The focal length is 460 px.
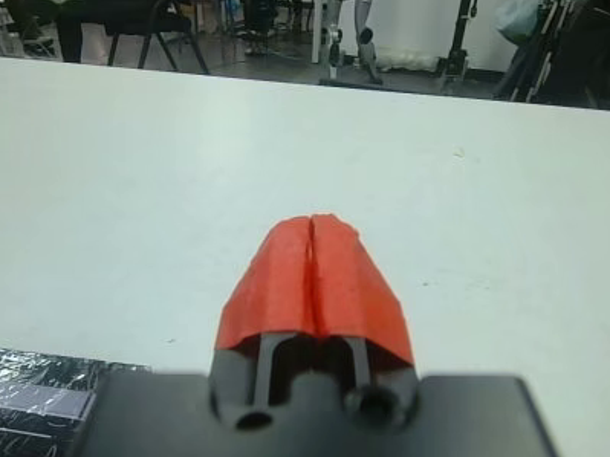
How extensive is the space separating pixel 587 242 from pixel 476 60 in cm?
301.2

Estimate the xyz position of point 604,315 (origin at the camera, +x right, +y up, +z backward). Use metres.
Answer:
(0.168, -0.049, -0.251)

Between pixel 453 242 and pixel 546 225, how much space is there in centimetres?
8.1

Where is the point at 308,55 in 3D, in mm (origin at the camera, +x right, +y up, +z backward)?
(23, 1236, -3409)

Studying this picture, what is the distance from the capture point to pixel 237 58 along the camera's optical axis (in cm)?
323.2

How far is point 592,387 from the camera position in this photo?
208 mm

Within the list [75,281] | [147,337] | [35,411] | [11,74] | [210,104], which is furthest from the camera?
[11,74]

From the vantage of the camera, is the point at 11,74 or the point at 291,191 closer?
the point at 291,191

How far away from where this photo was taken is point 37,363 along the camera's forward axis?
18.5 cm

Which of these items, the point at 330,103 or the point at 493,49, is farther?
the point at 493,49

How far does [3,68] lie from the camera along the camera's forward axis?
0.674 m

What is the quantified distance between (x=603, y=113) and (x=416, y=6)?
2.698 metres

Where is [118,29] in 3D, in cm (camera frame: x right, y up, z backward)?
(-94.0, 99.6, -239.9)

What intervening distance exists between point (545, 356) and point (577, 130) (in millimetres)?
387

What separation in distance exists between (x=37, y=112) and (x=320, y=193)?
0.353 metres

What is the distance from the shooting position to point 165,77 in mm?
656

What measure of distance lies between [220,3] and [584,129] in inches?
128.46

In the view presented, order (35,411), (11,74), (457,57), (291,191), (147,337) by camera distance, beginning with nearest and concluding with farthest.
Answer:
(35,411)
(147,337)
(291,191)
(11,74)
(457,57)

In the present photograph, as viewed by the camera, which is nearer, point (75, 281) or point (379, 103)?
point (75, 281)

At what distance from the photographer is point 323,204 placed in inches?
13.89

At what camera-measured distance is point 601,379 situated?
0.695 ft

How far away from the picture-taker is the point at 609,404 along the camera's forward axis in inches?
7.83

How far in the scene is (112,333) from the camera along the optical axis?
22.9 cm
